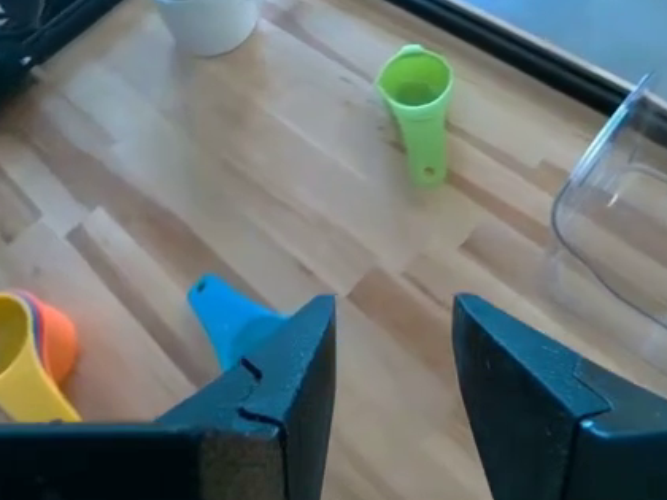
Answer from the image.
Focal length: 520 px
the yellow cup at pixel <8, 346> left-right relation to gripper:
left
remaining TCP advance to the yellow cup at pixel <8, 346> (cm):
24.8
